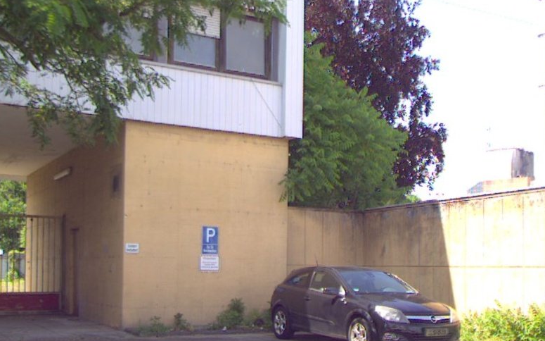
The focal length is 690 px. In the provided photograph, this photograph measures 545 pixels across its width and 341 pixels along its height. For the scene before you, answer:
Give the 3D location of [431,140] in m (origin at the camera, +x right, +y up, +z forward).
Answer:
(7.00, 1.22, 31.17)

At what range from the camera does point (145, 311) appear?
1413 centimetres

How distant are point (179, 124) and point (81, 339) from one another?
190 inches

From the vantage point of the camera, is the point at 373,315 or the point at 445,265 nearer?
the point at 373,315

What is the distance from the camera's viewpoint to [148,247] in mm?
14332

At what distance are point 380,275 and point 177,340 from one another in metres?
5.57

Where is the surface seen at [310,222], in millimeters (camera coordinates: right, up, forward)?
(909, -1231, 16818)

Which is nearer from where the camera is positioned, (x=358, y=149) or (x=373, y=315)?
(x=373, y=315)

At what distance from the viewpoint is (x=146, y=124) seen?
1462 cm

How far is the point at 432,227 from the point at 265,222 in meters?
3.71

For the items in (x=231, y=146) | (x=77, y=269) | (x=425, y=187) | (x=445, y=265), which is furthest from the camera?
(x=425, y=187)

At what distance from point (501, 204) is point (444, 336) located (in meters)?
3.48

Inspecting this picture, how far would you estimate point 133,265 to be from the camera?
14113mm

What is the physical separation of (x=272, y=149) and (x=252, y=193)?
1139 mm

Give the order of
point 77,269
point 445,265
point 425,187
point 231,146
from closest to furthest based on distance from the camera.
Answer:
point 445,265 < point 231,146 < point 77,269 < point 425,187

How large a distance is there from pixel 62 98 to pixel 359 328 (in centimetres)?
722

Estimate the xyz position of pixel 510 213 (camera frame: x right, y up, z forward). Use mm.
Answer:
(4405, -785, 12980)

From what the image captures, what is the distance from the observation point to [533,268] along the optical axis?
12399 mm

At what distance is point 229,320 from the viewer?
1421 cm

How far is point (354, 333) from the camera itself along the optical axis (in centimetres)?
1092

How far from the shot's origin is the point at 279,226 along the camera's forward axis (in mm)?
16000

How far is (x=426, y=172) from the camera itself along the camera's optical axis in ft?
104

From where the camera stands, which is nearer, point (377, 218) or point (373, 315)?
point (373, 315)
